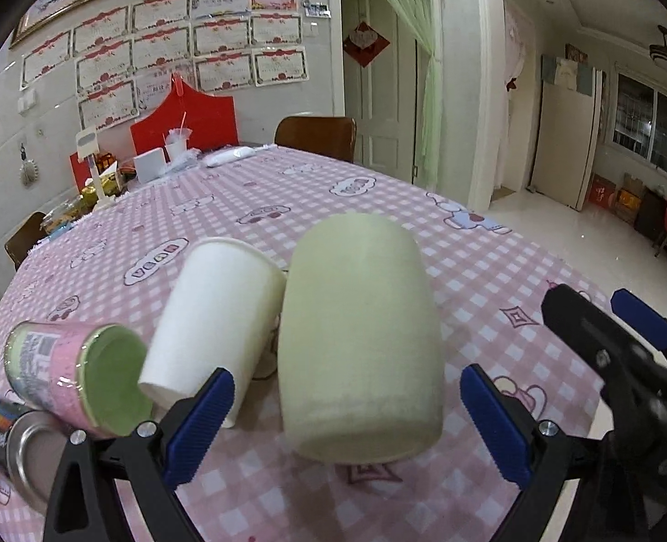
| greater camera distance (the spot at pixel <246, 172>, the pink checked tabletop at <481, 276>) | the spot at pixel <246, 172> |
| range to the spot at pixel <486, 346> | 0.16 meters |
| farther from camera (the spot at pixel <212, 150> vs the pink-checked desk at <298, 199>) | the spot at pixel <212, 150> |
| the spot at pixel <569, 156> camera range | 2.07 meters |
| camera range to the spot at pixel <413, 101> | 1.80 meters |
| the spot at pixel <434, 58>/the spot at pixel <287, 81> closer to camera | the spot at pixel <287, 81> |
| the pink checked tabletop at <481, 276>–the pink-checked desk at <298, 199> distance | 0.27 meters |
